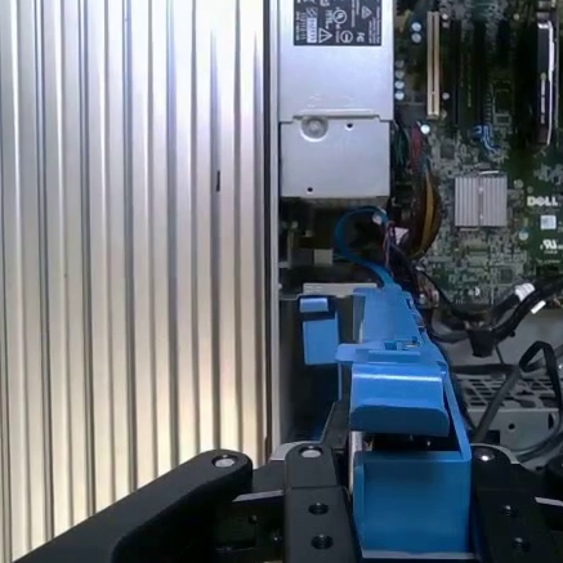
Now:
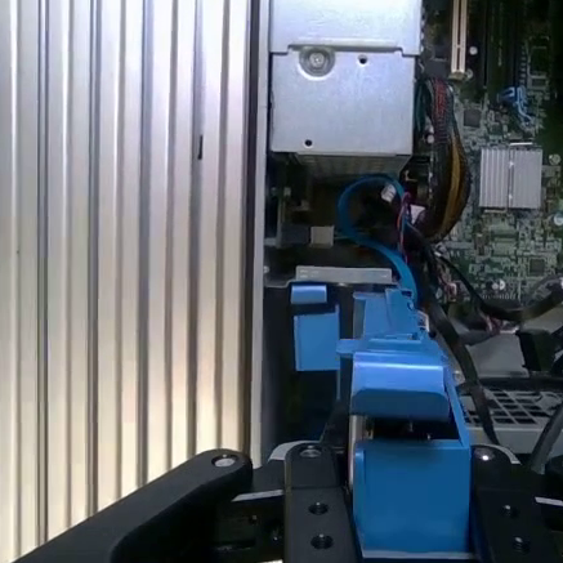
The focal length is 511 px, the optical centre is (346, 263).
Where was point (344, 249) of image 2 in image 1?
[342, 266]
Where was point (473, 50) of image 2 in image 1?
[445, 96]
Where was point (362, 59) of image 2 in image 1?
[349, 125]
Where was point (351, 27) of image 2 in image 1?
[340, 101]
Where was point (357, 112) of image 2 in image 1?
[346, 165]
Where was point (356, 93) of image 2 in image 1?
[345, 150]
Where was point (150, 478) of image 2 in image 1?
[182, 465]
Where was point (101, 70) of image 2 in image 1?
[133, 118]
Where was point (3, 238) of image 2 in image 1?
[53, 263]
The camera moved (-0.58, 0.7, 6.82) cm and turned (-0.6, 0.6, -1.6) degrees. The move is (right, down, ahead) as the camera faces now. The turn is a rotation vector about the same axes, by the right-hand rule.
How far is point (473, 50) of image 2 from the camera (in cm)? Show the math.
Same point in image 1: (445, 96)
Lens distortion: small
Corrected for the turn = (445, 96) rotated by (0.6, -0.6, 1.6) degrees = (444, 93)
Parallax in y = 93 - 50 = 43 px
Pixels from centre = 93 - 263 = -170 px
Depth = (focal length · move down - pixels from centre · move ahead) / parallax = (511 · 0.7 - (-170) · 6.82) / 43 = (357.7 - (-1159.4)) / 43 = 1517.1 / 43 = 35.3 cm
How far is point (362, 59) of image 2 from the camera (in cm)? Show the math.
Same point in image 1: (349, 125)
Lens distortion: small
Corrected for the turn = (349, 125) rotated by (0.6, -0.6, 1.6) degrees = (348, 119)
Parallax in y = 119 - 59 = 60 px
Pixels from centre = 119 - 263 = -144 px
Depth = (focal length · move down - pixels from centre · move ahead) / parallax = (511 · 0.7 - (-144) · 6.82) / 60 = (357.7 - (-982.08)) / 60 = 1339.78 / 60 = 22.3 cm
